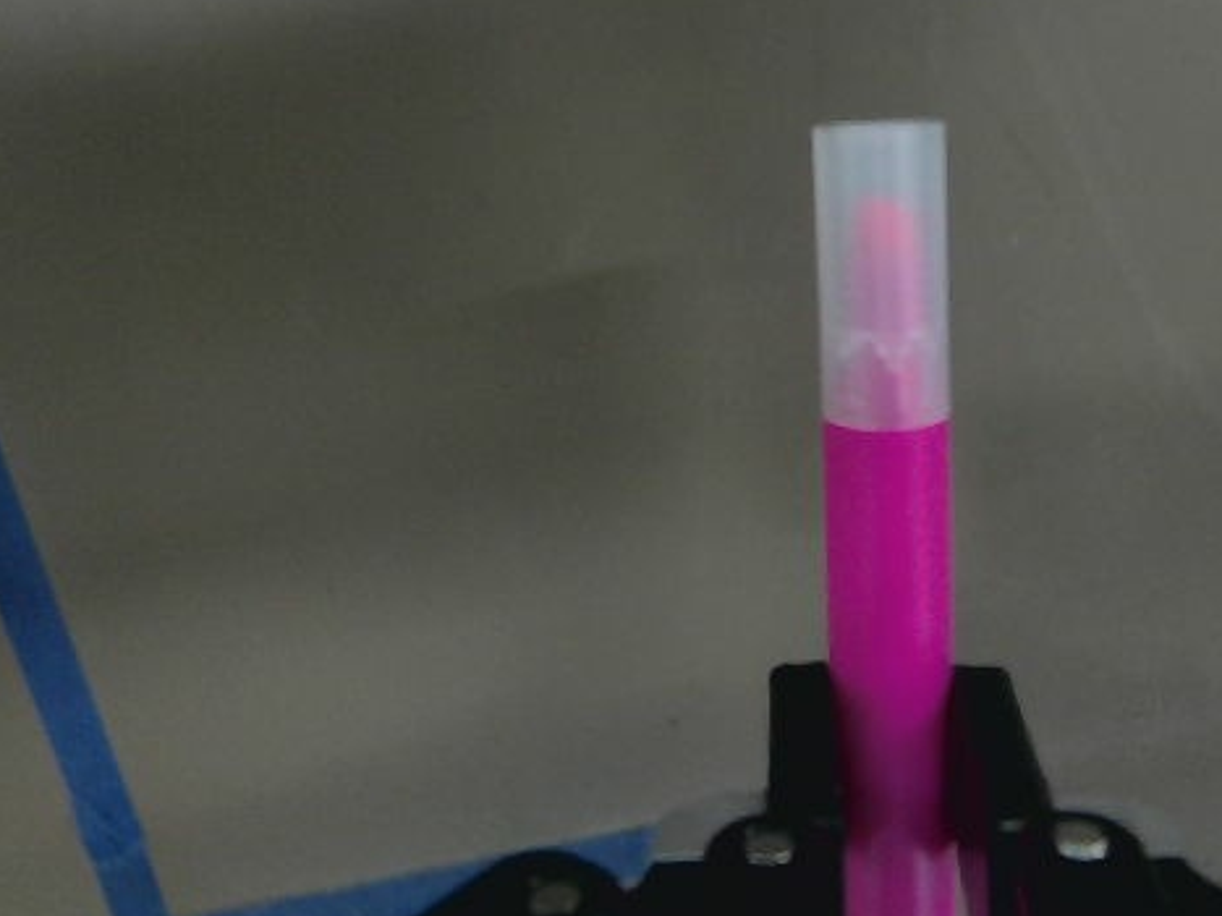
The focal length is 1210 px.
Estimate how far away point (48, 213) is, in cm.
17.9
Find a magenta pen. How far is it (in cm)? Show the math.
Pixel: (883, 307)
Edge pixels: (829, 527), (949, 524)
Span in the image = √((949 − 829)² + (527 − 524)²) = 120 px
Real span ≈ 1.4 cm
Depth = focal length × real span ÷ span in the image = 1210 × 1.4 ÷ 120 = 14.1 cm
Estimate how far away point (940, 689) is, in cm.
14.1
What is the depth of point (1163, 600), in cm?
19.2
